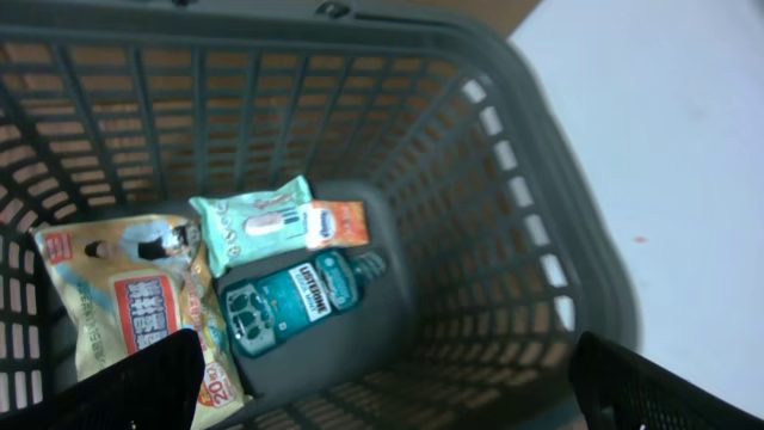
Along the viewing direction, how far away is the cream printed sachet? Give it in centimetres. Round it.
=> 32
Along the viewing direction, how far away is the mint-green wipes packet? Give it in centimetres. Round it.
=> 41
Along the viewing direction, how far away is the grey plastic basket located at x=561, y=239? Give it in centimetres. Round it.
=> 30
Along the viewing direction, how far away is the teal mouthwash bottle? Give it in centimetres. Round it.
=> 39
